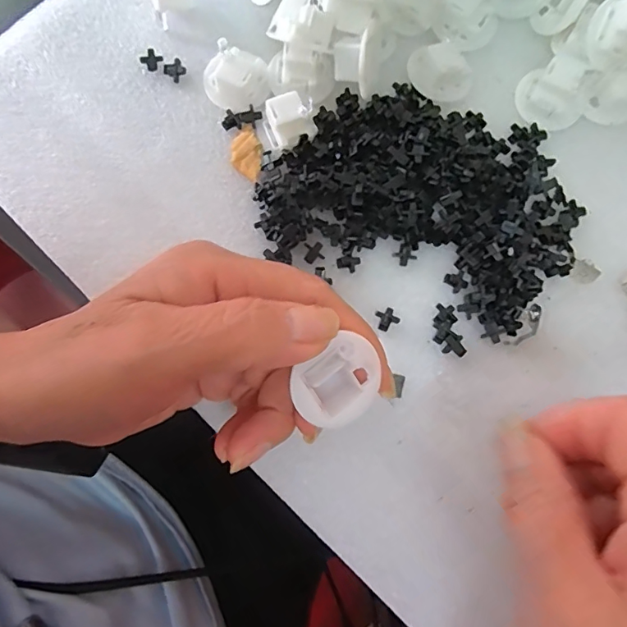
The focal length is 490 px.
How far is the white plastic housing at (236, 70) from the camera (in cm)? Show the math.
Opposite edges: (207, 65), (267, 97)
Actual span ≈ 3.3 cm
Apparent span = √((267 − 207)² + (97 − 65)²) = 68 px
Depth = focal length × actual span / apparent span = 490 × 3.3 / 68 = 23.8 cm
